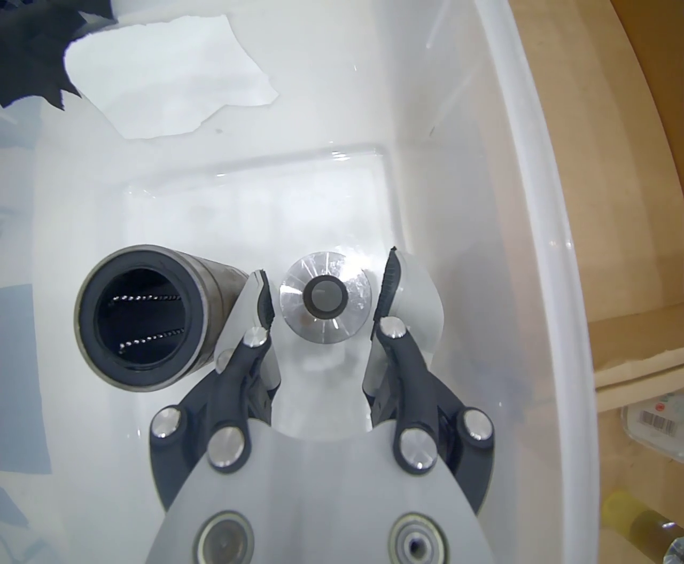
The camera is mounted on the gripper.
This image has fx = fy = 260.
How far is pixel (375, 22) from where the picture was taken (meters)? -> 0.085 meters.
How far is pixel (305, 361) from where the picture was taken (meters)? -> 0.154 meters.
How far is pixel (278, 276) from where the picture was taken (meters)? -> 0.157 meters.
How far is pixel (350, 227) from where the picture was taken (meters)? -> 0.159 meters.
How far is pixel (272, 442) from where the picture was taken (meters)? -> 0.058 meters.
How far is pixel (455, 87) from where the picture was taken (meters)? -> 0.083 meters.
